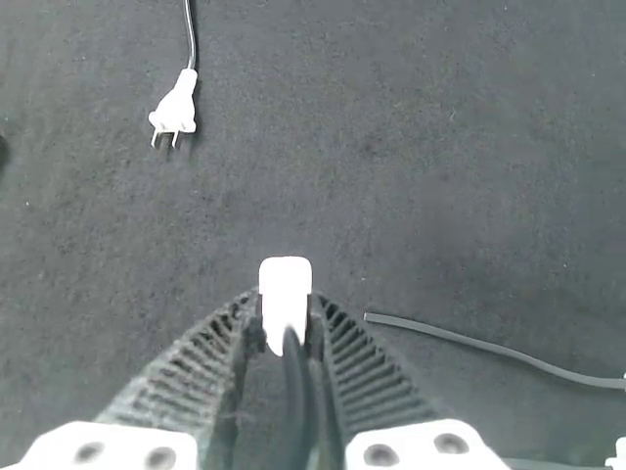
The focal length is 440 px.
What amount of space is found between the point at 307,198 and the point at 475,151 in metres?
0.094

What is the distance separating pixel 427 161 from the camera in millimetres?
238

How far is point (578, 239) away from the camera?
232mm

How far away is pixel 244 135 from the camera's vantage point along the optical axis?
0.240 m

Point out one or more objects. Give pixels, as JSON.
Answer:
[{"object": "black cord", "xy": [488, 349]}, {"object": "white plug", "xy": [286, 284]}, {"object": "loose two-prong plug", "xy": [172, 113]}]

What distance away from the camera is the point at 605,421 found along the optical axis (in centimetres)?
21.7

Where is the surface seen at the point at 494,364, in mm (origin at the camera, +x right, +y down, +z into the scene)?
(92, 67, 221)

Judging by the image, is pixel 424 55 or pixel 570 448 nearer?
pixel 570 448

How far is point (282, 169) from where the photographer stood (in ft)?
0.778

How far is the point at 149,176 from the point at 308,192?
0.087 m

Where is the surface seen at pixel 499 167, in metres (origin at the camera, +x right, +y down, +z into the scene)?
(0.102, -0.032, 0.238)

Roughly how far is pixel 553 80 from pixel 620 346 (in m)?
0.146

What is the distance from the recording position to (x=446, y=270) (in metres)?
0.228

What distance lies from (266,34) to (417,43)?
85mm

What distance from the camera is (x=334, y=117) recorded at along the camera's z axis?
241mm

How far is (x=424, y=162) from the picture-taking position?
9.35 inches
